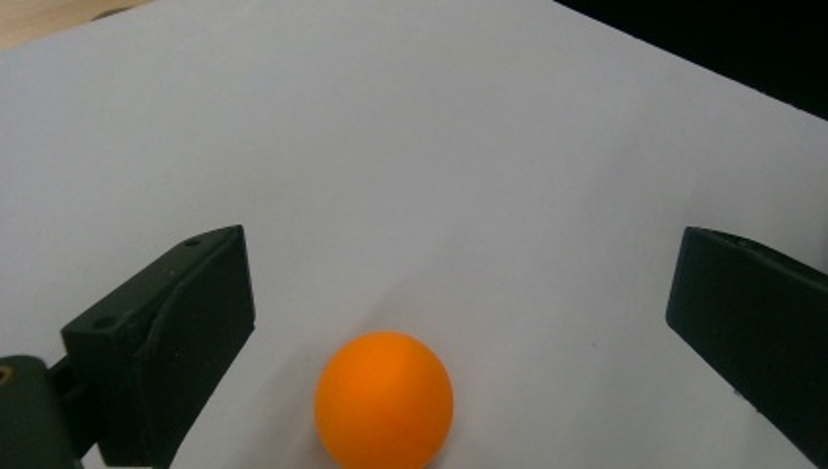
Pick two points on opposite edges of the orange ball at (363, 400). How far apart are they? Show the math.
Real span ≈ 3.7 cm
Edges: (315, 400), (452, 400)
Apparent span = 452 − 315 = 137 px
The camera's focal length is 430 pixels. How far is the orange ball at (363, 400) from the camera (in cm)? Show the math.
Distance from the camera = focal length × real span / apparent span = 430 × 3.7 / 137 = 11.6 cm
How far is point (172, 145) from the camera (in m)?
0.195
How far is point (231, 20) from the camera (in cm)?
26.2
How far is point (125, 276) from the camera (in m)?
0.154
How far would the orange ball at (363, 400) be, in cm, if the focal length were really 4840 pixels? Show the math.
Distance from the camera = focal length × real span / apparent span = 4840 × 3.7 / 137 = 130.7 cm
